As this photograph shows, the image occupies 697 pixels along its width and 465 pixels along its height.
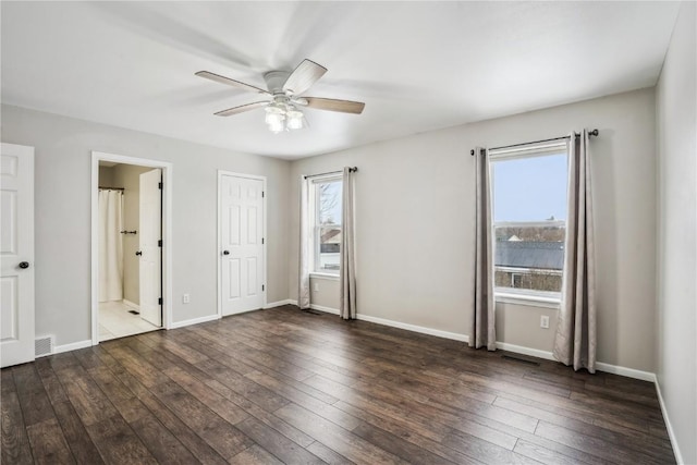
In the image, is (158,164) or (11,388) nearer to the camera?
(11,388)

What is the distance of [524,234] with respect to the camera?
3547 mm

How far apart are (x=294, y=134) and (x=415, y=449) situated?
3.60 m

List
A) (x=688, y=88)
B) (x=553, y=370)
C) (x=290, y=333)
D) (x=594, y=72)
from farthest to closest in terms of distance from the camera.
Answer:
(x=290, y=333) → (x=553, y=370) → (x=594, y=72) → (x=688, y=88)

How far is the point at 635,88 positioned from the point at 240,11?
10.7ft

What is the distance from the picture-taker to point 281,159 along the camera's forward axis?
5.75m

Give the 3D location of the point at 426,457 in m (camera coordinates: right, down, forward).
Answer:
(0.44, 1.28, 1.87)

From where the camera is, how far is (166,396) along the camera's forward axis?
258cm

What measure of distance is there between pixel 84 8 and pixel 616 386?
459 centimetres

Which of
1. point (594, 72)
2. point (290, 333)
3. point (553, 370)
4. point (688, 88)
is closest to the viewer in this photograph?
point (688, 88)

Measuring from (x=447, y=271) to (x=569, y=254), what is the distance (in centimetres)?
128

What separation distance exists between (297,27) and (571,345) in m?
3.52

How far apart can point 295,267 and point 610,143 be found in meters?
4.60

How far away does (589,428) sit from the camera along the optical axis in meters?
2.17

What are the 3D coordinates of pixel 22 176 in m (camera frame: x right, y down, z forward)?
(-3.14, -0.53, 3.18)

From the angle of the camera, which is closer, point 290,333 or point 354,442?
point 354,442

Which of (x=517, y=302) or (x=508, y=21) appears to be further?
(x=517, y=302)

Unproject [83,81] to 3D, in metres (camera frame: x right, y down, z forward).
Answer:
(-2.19, -1.25, 2.72)

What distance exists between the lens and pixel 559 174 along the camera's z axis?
11.0 feet

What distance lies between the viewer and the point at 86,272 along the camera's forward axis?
368 cm

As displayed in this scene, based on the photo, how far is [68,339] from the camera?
3.55 metres

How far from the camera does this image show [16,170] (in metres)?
3.14

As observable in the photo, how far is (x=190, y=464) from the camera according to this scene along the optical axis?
182 cm
